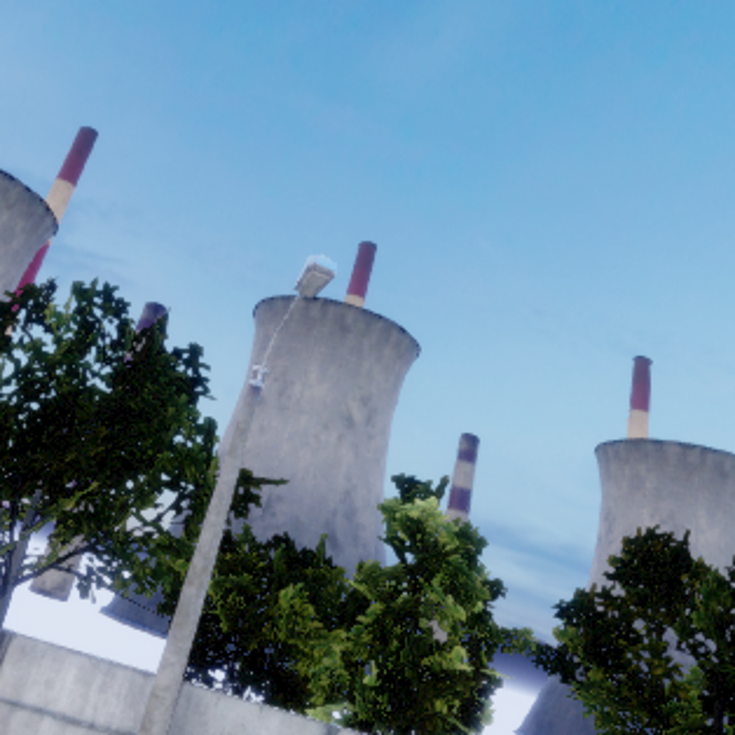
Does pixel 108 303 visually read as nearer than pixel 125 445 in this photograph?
Yes

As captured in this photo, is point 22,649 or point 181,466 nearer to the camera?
point 22,649

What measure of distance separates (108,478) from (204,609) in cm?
400

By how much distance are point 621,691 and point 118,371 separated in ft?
52.5

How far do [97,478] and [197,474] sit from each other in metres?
3.59

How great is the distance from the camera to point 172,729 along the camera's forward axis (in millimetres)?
12983

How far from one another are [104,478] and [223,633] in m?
4.73

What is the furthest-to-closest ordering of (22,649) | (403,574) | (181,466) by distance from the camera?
(403,574) > (181,466) > (22,649)

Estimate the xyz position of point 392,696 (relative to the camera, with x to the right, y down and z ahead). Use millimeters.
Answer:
(295, 6199, 15700)

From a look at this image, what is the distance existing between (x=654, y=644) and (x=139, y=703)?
14.1 m

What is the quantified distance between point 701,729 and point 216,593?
15007 millimetres

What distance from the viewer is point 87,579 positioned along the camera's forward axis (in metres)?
15.7

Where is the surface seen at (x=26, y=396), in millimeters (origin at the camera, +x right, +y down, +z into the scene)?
(-6070, 520, 12753)

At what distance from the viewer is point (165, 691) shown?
460 inches

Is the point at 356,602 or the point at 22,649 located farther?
the point at 356,602

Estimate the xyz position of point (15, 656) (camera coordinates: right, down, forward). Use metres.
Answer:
(-5.72, 4.58, 12.12)

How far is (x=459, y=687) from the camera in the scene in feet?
49.0

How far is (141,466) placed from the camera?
57.4 ft

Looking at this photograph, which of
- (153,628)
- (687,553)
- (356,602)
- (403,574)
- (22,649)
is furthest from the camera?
(153,628)

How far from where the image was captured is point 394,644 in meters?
16.2

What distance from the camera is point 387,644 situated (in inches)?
678

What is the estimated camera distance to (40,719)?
12144mm

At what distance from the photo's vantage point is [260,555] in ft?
70.3
